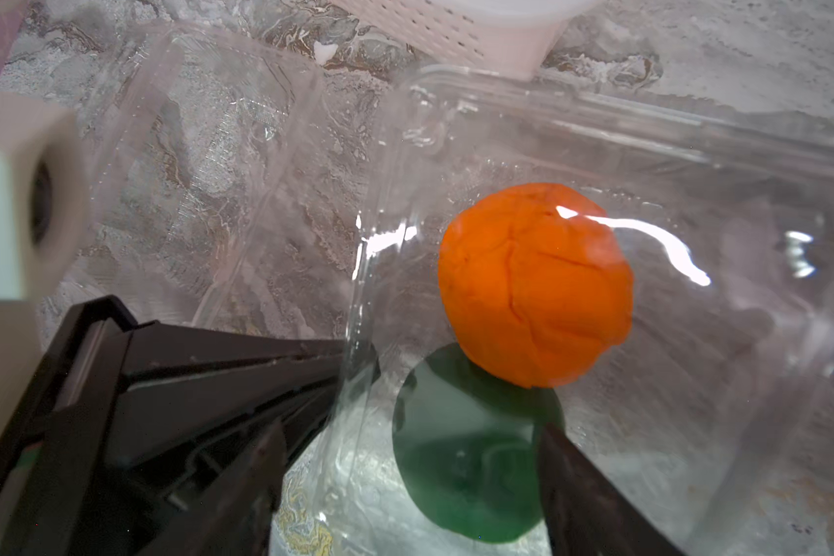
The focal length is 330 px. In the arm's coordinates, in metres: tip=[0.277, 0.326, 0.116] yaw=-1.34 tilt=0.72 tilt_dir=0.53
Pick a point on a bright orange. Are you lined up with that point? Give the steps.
Bright orange: at (534, 271)
Spot straight below the gripper: (450, 390)
Offset right in the image ≈ 0.040 m
Offset up in the image ≈ 0.047 m
Image right, in the arm's axes = (cos(yaw), sin(yaw)) = (cos(-1.34), sin(-1.34)) = (0.229, -0.973)
Image up, in the arm's axes = (-sin(yaw), cos(yaw)) = (0.973, 0.229)
Move = offset right * image right + offset up * image up = 0.040 * (0.229, -0.973) + 0.047 * (0.973, 0.229) = (0.055, -0.028) m
New position = tip + move = (0.277, 0.326) + (0.055, -0.028) = (0.332, 0.298) m
Length of the move = sqrt(0.055^2 + (-0.028)^2) = 0.062 m
Lined up (within 0.02 m)? 0.062 >= 0.02, so no
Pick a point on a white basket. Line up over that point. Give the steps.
White basket: at (485, 17)
Spot straight below the gripper: (450, 390)
Offset right in the image ≈ 0.029 m
Offset up in the image ≈ 0.126 m
Image right, in the arm's axes = (cos(yaw), sin(yaw)) = (cos(-1.34), sin(-1.34)) = (0.229, -0.973)
Image up, in the arm's axes = (-sin(yaw), cos(yaw)) = (0.973, 0.229)
Move = offset right * image right + offset up * image up = 0.029 * (0.229, -0.973) + 0.126 * (0.973, 0.229) = (0.129, 0.001) m
New position = tip + move = (0.277, 0.326) + (0.129, 0.001) = (0.406, 0.327) m
Length of the move = sqrt(0.129^2 + 0.001^2) = 0.129 m
Lined up already (within 0.02 m)? 0.129 >= 0.02, so no
